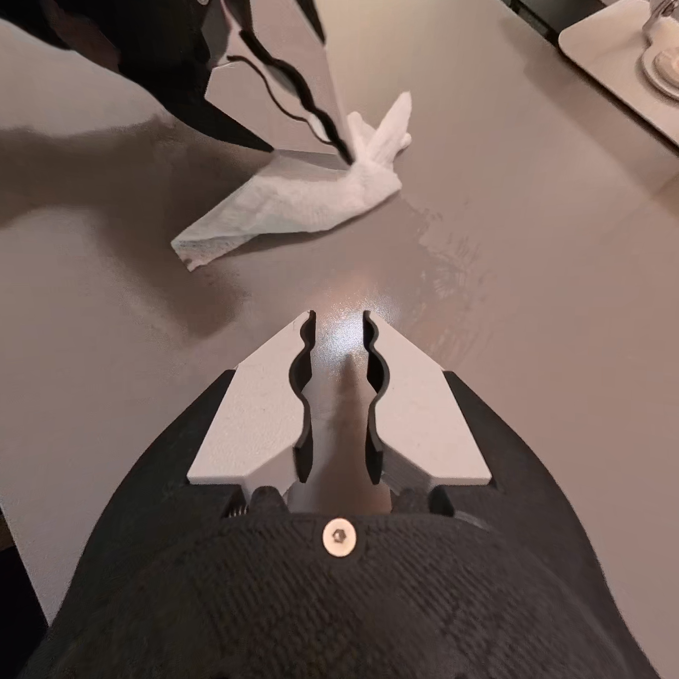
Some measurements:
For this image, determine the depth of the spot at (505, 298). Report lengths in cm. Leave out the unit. 21.4
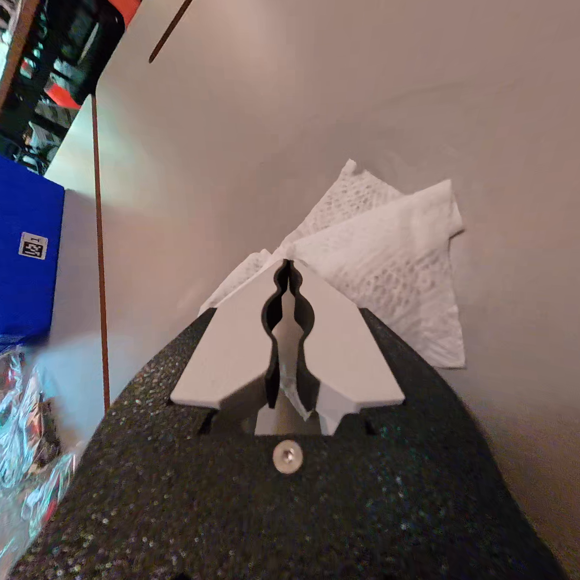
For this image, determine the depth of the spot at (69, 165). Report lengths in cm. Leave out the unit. 46.8
